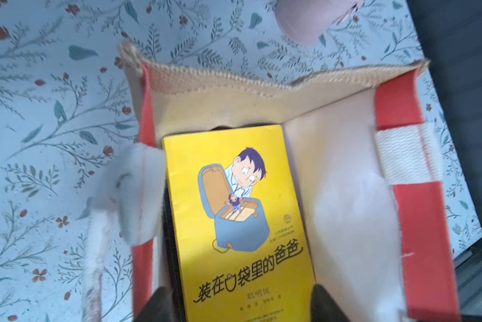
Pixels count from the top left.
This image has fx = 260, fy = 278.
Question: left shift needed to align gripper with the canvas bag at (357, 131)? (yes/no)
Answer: No.

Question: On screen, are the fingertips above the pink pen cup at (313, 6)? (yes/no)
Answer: No.

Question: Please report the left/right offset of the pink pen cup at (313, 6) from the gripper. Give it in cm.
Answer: 10.8 cm to the right.

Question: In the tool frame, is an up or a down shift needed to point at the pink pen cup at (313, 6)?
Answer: Up.

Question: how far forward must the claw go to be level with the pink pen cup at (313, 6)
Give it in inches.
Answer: 13.9 in.

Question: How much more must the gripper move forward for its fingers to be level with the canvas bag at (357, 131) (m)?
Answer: 0.134 m.

